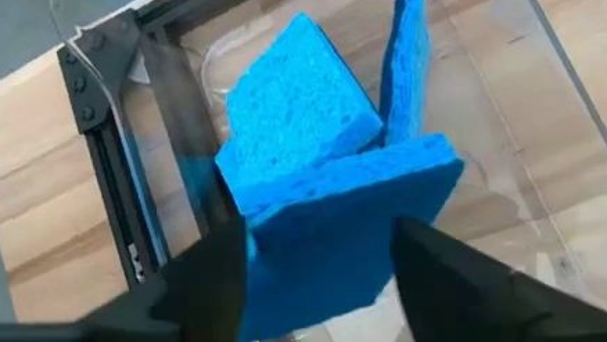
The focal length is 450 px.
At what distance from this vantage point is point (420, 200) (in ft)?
0.395

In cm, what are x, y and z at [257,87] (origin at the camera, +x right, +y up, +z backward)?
(-2.2, 4.0, -21.2)

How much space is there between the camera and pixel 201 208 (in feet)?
0.828

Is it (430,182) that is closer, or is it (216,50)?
(430,182)

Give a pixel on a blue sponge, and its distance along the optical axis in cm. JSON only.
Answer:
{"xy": [352, 207], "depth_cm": 11.2}

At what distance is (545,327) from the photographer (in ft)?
0.195

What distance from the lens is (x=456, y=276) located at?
7.6 centimetres

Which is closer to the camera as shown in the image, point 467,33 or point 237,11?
point 467,33

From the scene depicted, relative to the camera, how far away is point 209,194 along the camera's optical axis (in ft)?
0.834

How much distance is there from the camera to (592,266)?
8.53 inches

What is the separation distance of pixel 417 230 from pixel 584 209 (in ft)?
0.539

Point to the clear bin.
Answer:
(534, 87)

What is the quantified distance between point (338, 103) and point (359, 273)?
6.6 cm

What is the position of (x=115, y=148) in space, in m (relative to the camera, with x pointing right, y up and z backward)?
(-0.116, 0.014, -0.270)

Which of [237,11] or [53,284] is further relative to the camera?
[53,284]

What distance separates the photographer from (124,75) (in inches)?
10.62

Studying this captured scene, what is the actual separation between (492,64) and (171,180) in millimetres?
195

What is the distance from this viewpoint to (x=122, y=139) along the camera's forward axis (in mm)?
267

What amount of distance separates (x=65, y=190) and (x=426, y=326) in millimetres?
283
